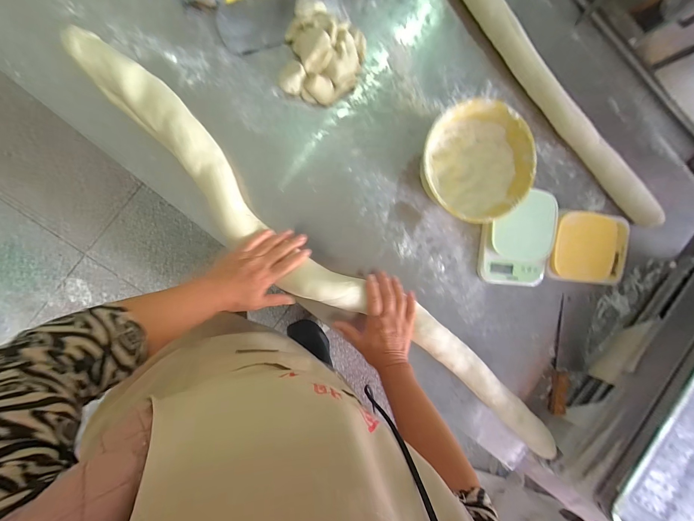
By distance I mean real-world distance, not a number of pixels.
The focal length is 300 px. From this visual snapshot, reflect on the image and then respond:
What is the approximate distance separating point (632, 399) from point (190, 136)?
1008mm

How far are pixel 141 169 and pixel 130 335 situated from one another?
0.332m

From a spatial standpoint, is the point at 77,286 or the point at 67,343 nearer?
the point at 67,343

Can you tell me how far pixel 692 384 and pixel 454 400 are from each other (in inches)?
18.33

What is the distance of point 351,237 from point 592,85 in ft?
2.077

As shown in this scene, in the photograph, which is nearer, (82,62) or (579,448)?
(82,62)

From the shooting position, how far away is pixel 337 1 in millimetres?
548

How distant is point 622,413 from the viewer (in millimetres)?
646

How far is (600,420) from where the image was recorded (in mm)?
653

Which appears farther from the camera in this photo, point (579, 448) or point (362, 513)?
point (579, 448)

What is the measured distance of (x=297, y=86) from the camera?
52.8 centimetres

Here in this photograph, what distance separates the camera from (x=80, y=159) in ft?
3.804

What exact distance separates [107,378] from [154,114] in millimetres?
387

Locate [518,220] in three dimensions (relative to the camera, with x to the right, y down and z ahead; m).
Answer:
(0.356, -0.083, 0.622)

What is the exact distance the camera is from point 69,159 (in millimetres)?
1152

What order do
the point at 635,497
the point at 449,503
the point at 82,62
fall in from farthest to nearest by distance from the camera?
the point at 635,497 → the point at 82,62 → the point at 449,503

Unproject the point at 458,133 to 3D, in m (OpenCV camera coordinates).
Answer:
(0.212, -0.239, 0.566)

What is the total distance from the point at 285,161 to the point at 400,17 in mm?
352

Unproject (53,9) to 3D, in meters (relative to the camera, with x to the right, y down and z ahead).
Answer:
(-0.470, -0.401, 0.478)

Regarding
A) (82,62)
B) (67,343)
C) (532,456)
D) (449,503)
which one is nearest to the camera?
(449,503)

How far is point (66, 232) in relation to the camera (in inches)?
46.13

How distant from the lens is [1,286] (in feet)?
3.728

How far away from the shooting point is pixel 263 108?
1.774ft
